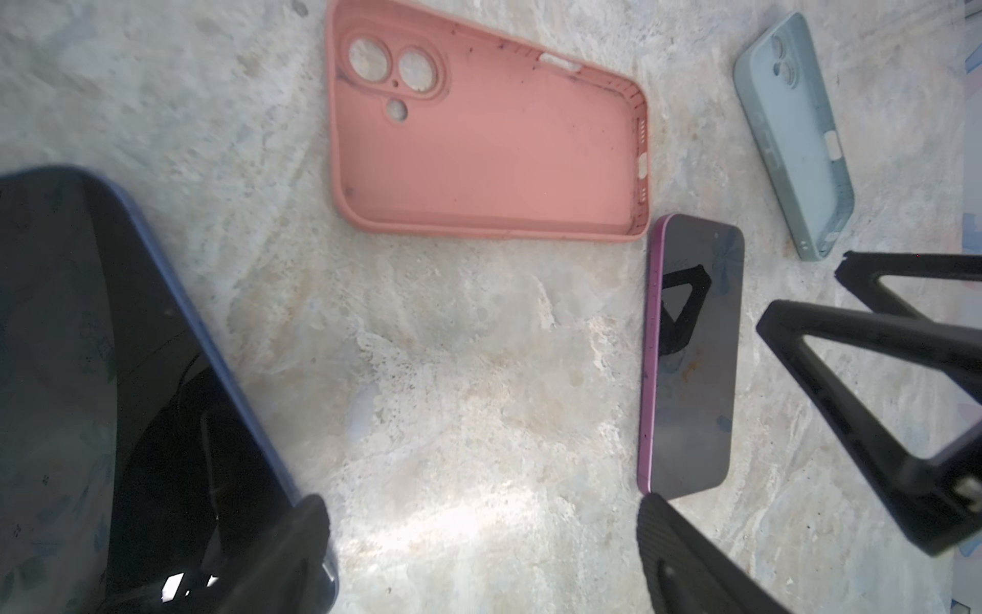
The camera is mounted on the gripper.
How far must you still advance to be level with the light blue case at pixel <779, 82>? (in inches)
Roughly 8.3 in ahead of the tips.
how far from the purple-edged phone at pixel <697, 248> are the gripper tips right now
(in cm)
17.6 cm.
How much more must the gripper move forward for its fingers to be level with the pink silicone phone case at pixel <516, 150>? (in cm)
Estimated 10.6 cm.
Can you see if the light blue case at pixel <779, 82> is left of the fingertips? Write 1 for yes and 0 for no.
0
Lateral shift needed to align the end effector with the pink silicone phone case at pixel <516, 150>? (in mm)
17 mm right, more or less.
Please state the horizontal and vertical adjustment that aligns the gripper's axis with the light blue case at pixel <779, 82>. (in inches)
Move 8.1 in right and 4.5 in up.
